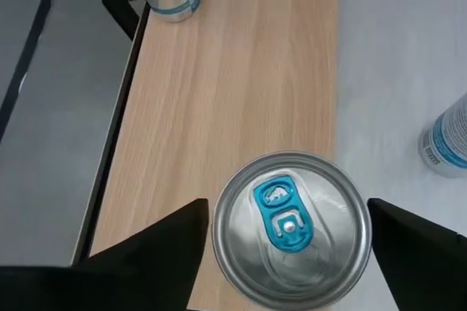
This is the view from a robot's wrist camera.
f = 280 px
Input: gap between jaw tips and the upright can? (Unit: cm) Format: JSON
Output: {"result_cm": 1.8}
